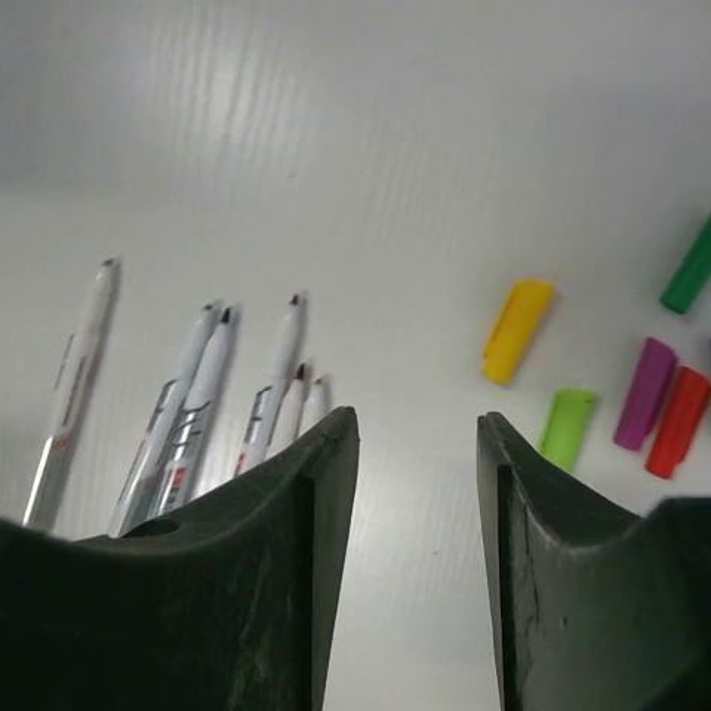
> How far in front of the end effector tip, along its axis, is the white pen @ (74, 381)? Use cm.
6.1 cm
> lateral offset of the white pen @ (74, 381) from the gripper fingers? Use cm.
15.0 cm to the left
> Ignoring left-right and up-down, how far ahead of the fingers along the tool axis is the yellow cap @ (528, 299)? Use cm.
7.0 cm
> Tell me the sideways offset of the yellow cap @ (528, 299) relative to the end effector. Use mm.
36 mm to the right
